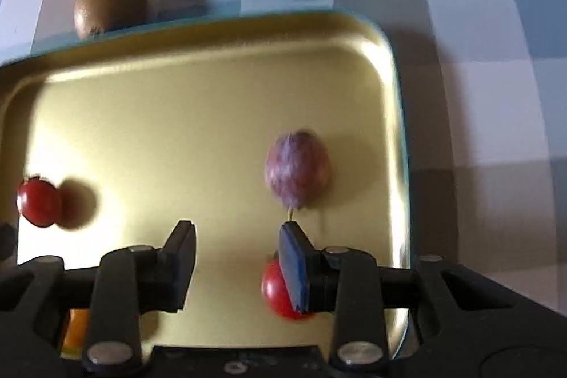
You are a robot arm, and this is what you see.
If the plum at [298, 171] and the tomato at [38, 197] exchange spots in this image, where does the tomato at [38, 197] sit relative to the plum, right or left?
Right
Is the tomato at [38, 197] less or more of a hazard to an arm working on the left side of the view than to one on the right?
More
